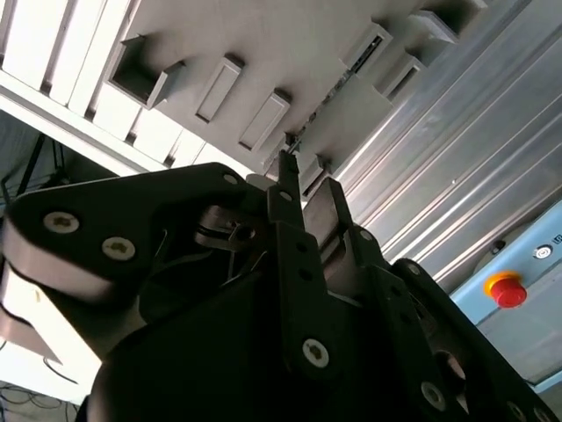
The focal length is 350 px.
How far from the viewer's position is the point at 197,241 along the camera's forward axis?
0.358ft

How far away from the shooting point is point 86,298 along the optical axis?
0.222 feet

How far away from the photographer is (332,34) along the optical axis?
266 mm

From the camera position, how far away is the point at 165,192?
95mm

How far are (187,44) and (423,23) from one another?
179mm

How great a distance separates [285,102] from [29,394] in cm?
243.5

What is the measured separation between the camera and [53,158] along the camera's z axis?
1.135m

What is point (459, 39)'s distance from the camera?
0.231 metres

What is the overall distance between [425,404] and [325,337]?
0.89 inches

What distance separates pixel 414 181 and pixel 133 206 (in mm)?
303

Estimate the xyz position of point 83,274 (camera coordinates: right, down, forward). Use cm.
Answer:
(-3.7, 1.2, 6.5)

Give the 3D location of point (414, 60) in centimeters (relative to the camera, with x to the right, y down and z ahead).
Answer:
(9.8, -10.8, 25.1)

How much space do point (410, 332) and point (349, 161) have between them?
257mm

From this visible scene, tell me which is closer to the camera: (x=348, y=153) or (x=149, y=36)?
(x=149, y=36)

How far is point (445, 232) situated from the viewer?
0.367 meters

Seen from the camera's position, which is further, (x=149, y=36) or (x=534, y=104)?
(x=534, y=104)

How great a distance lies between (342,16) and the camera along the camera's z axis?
0.259 metres

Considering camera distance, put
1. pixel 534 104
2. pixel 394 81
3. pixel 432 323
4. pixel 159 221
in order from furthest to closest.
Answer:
pixel 534 104 → pixel 394 81 → pixel 432 323 → pixel 159 221

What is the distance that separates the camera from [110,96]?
30.4 cm

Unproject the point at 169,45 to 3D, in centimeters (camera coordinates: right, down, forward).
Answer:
(-8.8, -12.9, 27.4)

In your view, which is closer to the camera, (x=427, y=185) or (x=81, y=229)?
(x=81, y=229)

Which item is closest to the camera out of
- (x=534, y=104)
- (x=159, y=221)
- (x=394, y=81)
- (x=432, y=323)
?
(x=159, y=221)

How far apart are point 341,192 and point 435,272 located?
11.50 inches
